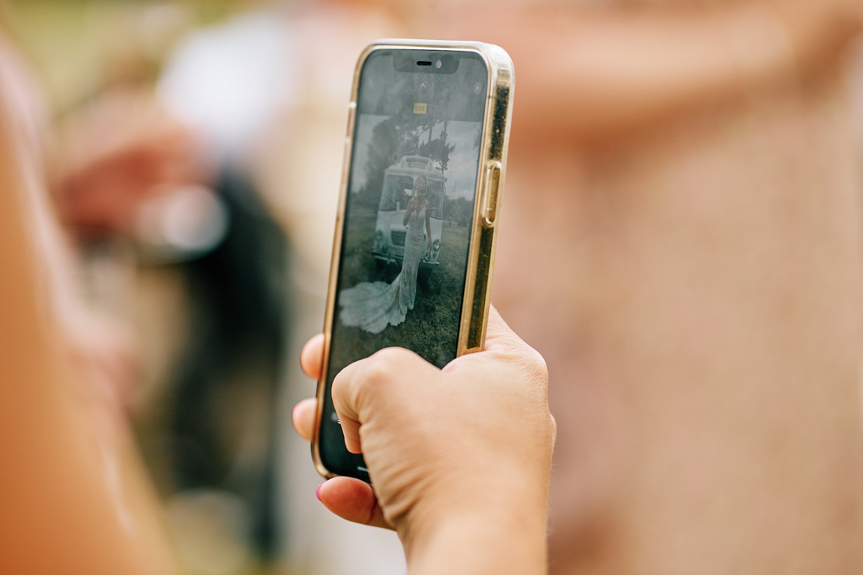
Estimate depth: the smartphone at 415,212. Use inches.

It's about 11.0in away.

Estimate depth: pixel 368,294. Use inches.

It's about 11.8in away.

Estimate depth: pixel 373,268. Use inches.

It's about 11.7in away.

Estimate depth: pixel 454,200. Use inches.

It's about 10.6in away.

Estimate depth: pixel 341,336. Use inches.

It's about 12.3in away.

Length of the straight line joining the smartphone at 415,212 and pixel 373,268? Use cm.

Approximately 3.0cm.

